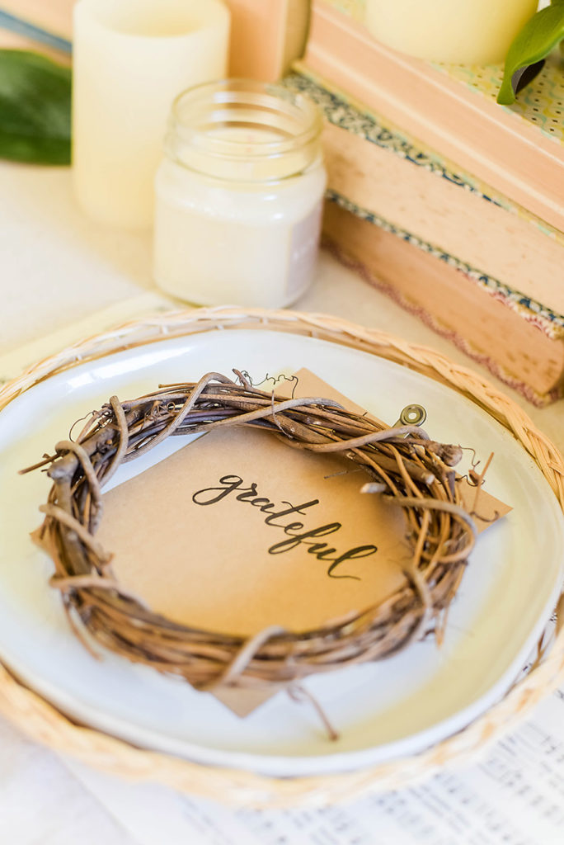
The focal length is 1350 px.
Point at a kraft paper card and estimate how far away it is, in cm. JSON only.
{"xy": [256, 533], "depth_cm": 48.5}
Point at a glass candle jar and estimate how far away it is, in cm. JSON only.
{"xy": [240, 196], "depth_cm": 59.5}
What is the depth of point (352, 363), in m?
0.565
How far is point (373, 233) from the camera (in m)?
0.660
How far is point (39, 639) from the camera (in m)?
0.442
